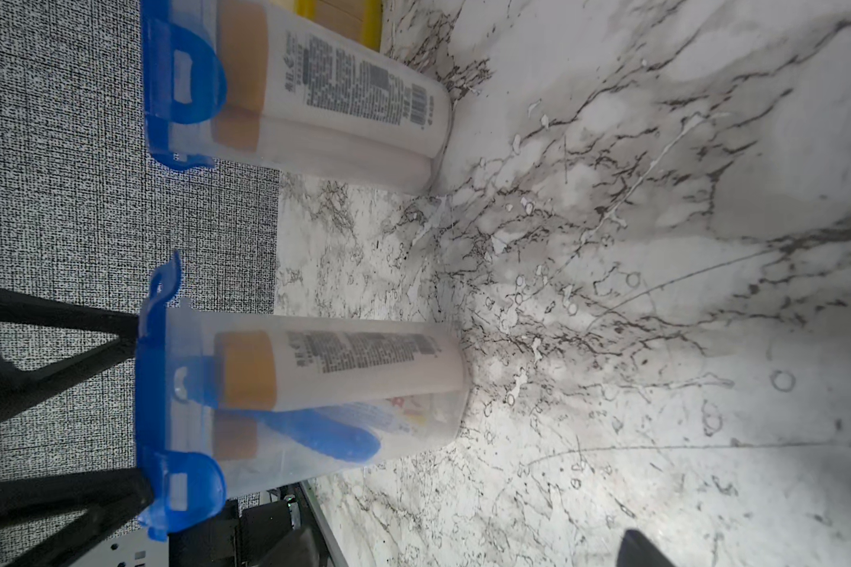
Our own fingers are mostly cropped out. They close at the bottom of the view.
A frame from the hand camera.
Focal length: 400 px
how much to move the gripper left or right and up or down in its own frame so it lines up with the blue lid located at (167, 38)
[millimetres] left: 117 mm, then up: 113 mm
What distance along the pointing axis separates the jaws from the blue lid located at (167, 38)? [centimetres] about 12.1 cm
